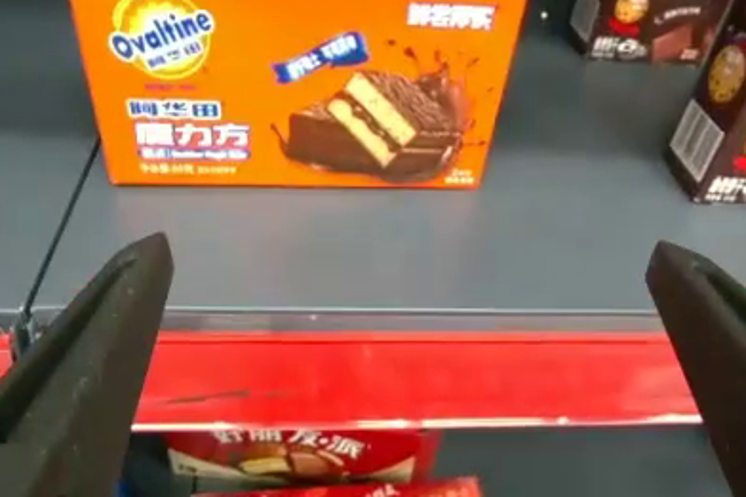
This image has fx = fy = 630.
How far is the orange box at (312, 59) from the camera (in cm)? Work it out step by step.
Physical size ≈ 17.2 cm
Opposite edges: (85, 57), (509, 62)
Apparent size = √((509 - 85)² + (62 - 57)²) = 424 px
Distance = focal length × physical size / apparent size = 630 × 17.2 / 424 = 25.6 cm
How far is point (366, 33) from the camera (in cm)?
25.0
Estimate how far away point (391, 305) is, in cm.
24.5
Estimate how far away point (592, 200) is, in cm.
31.0
